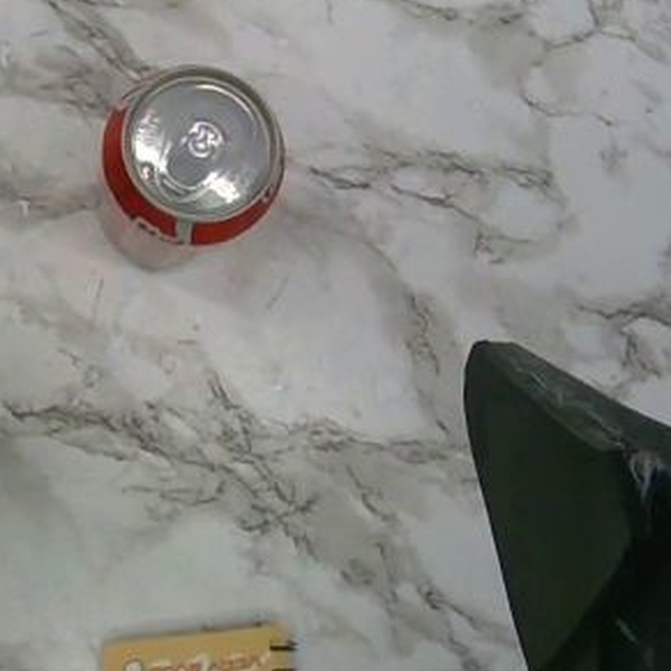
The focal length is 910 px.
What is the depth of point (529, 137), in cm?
45.8
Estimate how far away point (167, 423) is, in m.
0.407
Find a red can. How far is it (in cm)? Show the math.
Position in the image: (194, 144)
Edge pixels: (192, 68), (192, 254)
Span in the image = 254 - 68 = 186 px
Physical span: about 6.4 cm
Distance from the camera = focal length * physical span / span in the image = 910 * 6.4 / 186 = 31.3 cm
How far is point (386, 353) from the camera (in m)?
0.430
